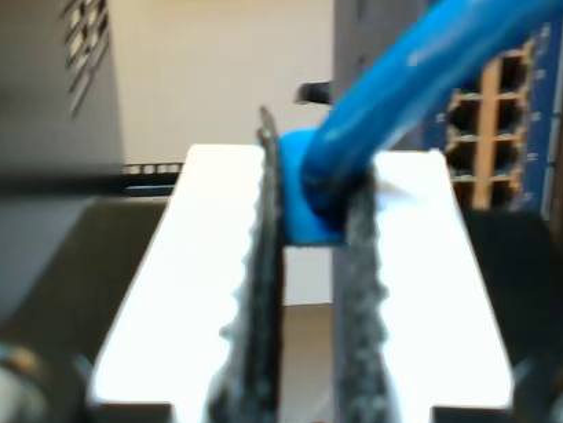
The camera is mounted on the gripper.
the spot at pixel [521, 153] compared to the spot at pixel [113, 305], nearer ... The spot at pixel [113, 305]
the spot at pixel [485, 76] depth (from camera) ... 26cm
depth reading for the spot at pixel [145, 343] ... 7cm
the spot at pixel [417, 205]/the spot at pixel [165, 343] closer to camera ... The spot at pixel [165, 343]
